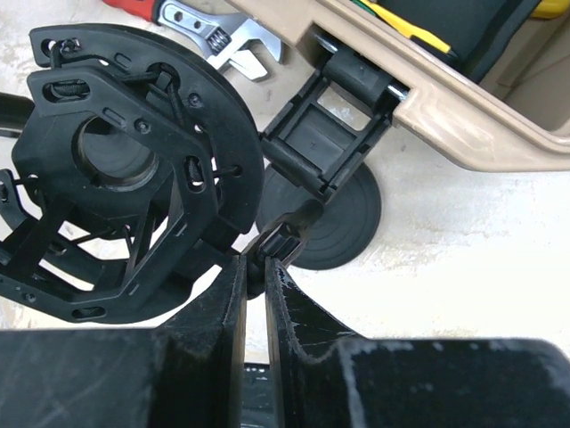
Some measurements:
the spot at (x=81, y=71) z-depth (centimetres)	10.9
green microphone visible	No
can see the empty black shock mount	Yes
